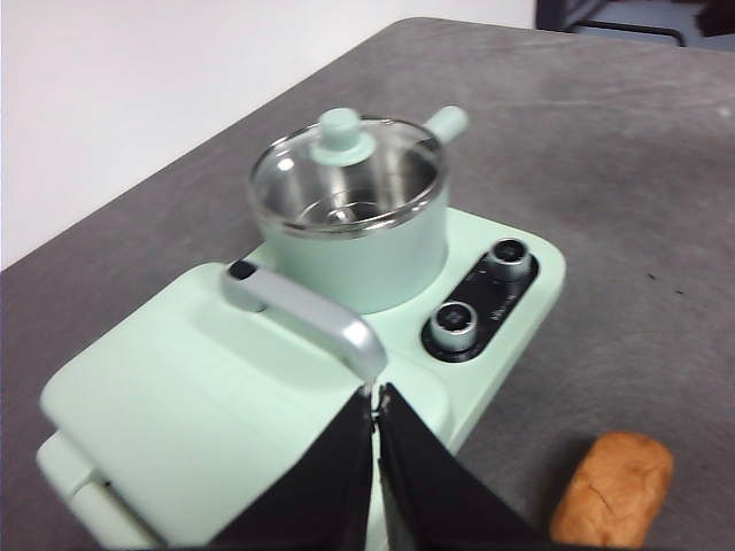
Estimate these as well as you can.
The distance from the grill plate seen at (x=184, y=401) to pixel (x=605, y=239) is 0.416 metres.
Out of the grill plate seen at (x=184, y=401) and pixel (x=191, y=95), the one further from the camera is pixel (x=191, y=95).
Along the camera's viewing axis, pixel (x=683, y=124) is 0.648 metres out.
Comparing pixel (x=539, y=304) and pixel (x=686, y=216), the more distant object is pixel (x=686, y=216).
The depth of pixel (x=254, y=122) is 0.804 metres.
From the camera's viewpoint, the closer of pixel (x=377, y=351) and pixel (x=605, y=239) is pixel (x=377, y=351).
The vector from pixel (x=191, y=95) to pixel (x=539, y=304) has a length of 0.583 metres.
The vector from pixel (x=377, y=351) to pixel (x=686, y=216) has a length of 0.389 metres.
